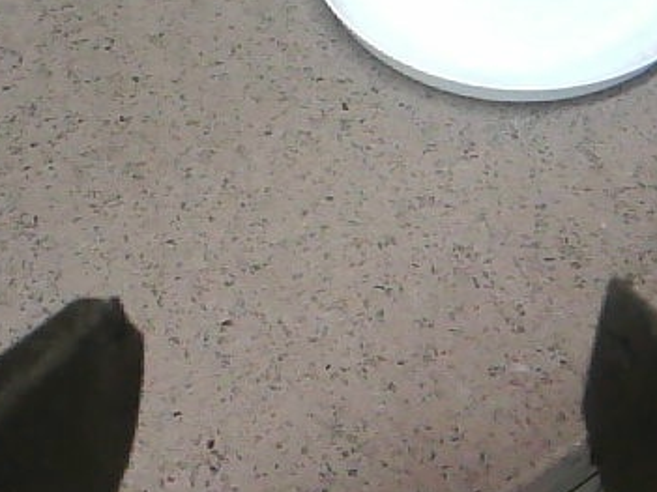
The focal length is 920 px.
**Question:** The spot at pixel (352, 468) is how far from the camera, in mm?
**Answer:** 300 mm.

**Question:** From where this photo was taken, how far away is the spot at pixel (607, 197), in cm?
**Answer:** 34.0 cm.

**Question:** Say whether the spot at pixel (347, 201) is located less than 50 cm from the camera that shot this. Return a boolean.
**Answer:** True

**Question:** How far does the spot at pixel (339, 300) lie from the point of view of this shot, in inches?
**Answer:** 12.9 in.

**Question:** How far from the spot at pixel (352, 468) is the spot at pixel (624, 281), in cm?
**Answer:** 11.5 cm.

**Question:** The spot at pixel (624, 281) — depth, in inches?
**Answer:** 12.7 in.

